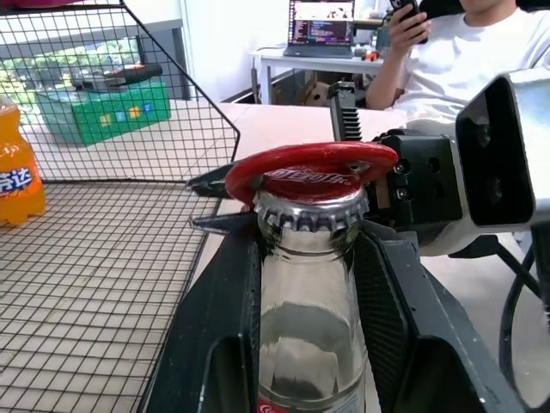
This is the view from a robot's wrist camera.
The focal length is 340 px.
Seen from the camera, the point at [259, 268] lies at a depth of 80 millimeters.
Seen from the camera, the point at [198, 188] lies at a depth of 122 millimeters.
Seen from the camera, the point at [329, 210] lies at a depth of 73 millimeters.
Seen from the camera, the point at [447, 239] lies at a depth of 146 millimeters.
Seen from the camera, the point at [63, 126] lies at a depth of 566 millimeters.
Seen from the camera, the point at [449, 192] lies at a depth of 133 millimeters.
